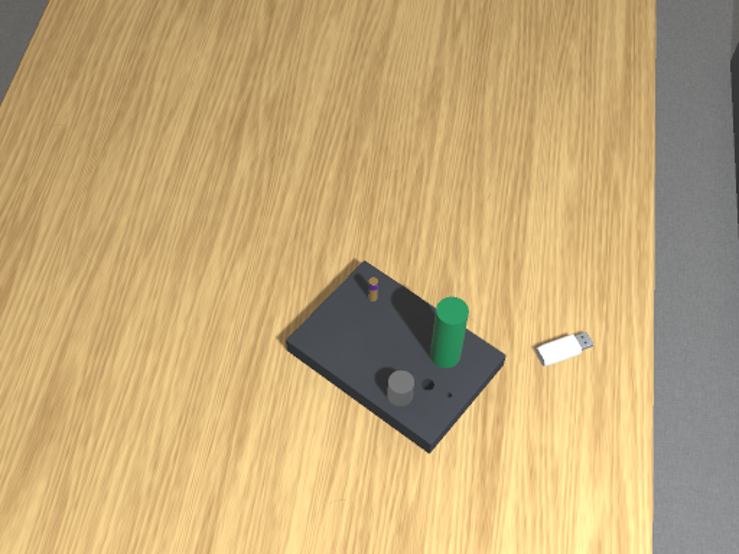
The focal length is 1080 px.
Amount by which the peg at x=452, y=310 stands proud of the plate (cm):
6.4
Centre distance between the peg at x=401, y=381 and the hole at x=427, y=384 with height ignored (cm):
2.3
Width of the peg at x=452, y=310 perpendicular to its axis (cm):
2.3
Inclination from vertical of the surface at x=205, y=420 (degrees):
90
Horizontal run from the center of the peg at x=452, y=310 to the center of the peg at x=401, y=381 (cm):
4.9
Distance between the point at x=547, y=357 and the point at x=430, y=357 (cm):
9.2
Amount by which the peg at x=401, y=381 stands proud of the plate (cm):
2.0
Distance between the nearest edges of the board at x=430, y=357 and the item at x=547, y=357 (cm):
2.8
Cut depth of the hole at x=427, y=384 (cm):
1.1
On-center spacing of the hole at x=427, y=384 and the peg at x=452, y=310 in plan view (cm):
2.9
